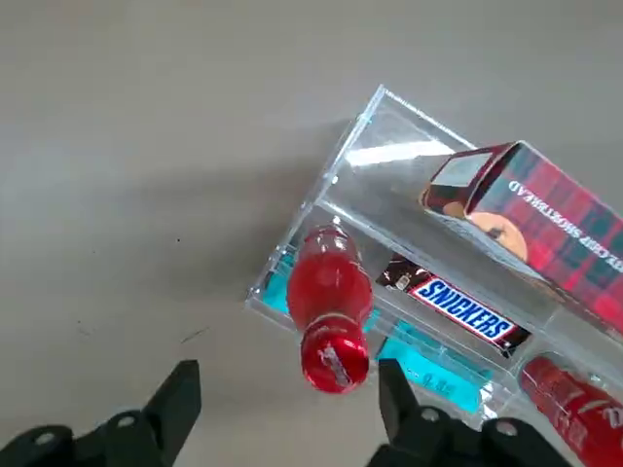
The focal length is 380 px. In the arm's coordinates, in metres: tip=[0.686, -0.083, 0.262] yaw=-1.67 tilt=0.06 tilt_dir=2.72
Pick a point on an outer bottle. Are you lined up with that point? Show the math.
Outer bottle: at (329, 282)
Spot straight below the gripper: (297, 328)
Gap right in the picture: about 0.017 m
Gap up in the picture: about 0.022 m
Picture right, in the arm's axes = (cos(yaw), sin(yaw)) = (cos(-1.67), sin(-1.67)) = (-0.099, -0.995)
Picture up, in the arm's axes = (-sin(yaw), cos(yaw)) = (0.995, -0.099)
Move = gap right * picture right + gap up * picture up = 0.017 * (-0.099, -0.995) + 0.022 * (0.995, -0.099) = (0.020, -0.019) m
New position = tip + move = (0.686, -0.083) + (0.020, -0.019) = (0.706, -0.102) m
Distance to move = sqrt(0.020^2 + (-0.019)^2) = 0.028 m
Lined up (within 0.02 m)? 0.028 >= 0.02, so no
